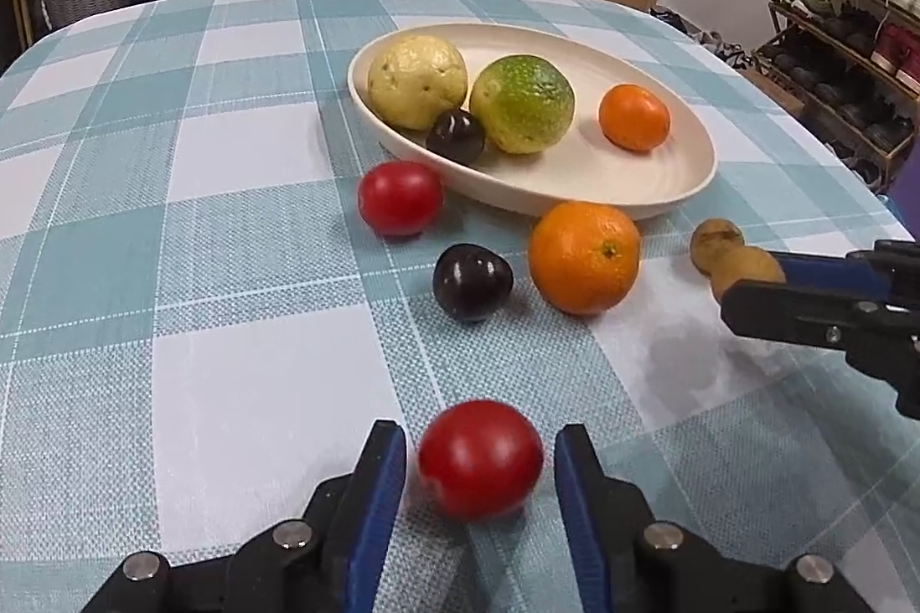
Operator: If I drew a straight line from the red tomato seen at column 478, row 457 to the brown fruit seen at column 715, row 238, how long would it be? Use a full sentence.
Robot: The red tomato seen at column 478, row 457 and the brown fruit seen at column 715, row 238 are 149 mm apart.
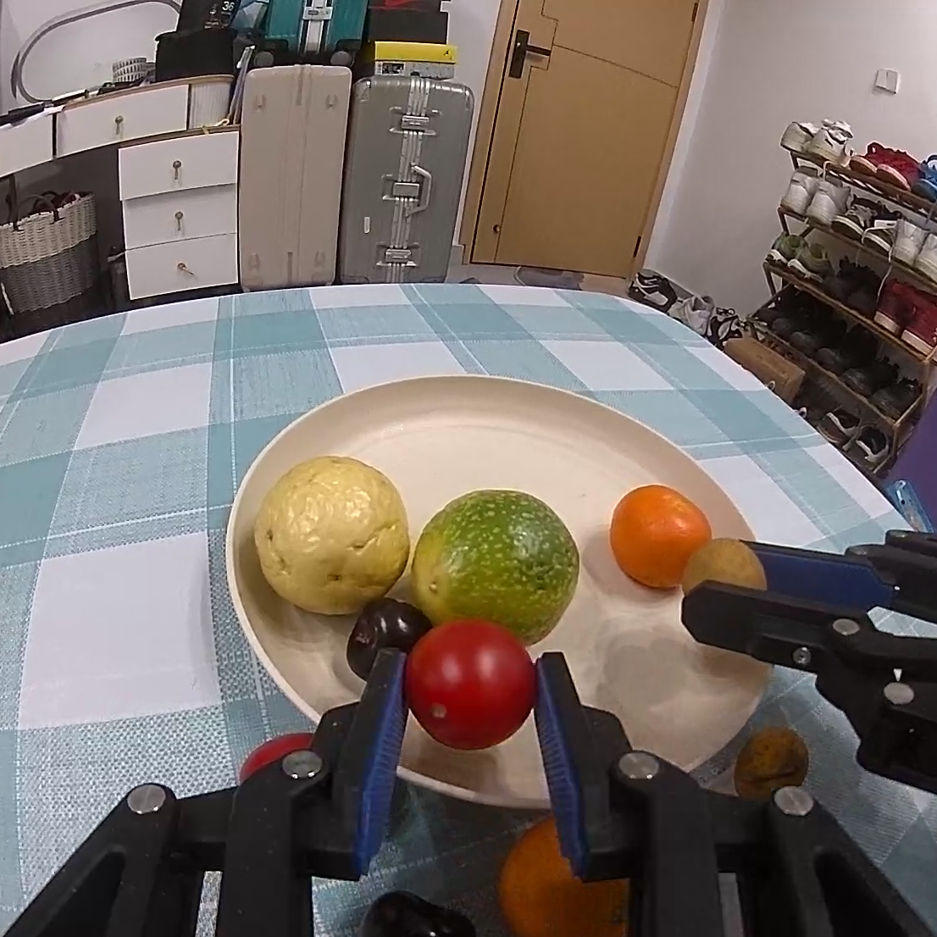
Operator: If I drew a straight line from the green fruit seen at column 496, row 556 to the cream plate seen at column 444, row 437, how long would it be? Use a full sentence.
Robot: The green fruit seen at column 496, row 556 and the cream plate seen at column 444, row 437 are 114 mm apart.
